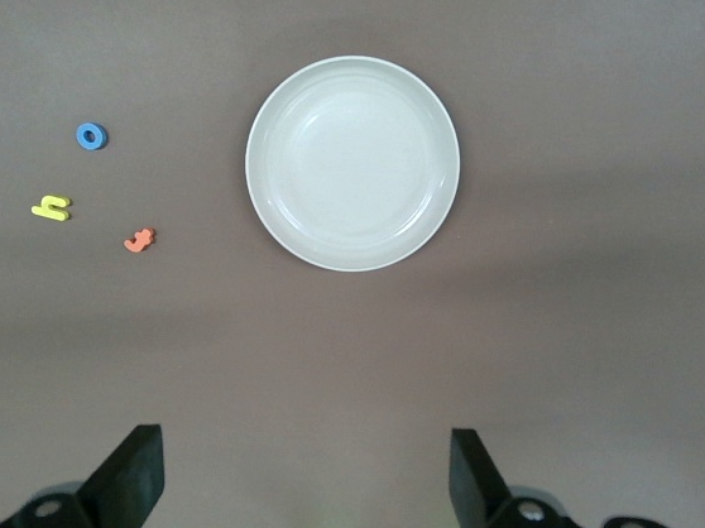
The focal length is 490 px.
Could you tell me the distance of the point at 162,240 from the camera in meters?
0.50

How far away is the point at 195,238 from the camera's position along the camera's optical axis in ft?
1.63

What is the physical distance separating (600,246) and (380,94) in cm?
27.1

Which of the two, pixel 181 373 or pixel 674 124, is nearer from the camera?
pixel 674 124

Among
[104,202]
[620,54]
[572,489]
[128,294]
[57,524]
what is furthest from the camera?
[572,489]

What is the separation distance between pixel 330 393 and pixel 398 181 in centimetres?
25.2

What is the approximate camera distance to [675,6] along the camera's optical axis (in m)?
0.43

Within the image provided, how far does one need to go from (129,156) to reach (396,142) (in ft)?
0.85

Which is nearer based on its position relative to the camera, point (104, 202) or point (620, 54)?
point (620, 54)

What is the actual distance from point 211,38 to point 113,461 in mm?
408

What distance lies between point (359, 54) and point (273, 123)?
0.10m

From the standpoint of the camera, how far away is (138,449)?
0.13 meters

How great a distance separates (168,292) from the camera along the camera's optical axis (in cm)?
51.7

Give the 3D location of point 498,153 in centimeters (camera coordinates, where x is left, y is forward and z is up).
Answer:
(-14.0, 47.0, 10.6)

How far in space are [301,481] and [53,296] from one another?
0.36 m

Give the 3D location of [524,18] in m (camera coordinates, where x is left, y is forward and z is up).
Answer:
(-0.153, 0.432, 0.218)

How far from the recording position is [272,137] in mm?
454

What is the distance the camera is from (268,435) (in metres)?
0.58

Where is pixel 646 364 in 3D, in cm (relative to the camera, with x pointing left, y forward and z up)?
(-32.5, 54.4, -11.1)

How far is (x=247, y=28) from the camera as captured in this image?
434mm

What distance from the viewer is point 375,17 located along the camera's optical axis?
1.414 ft

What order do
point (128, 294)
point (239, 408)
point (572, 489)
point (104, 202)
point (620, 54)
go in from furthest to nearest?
1. point (572, 489)
2. point (239, 408)
3. point (128, 294)
4. point (104, 202)
5. point (620, 54)

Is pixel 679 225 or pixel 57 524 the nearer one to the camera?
pixel 57 524
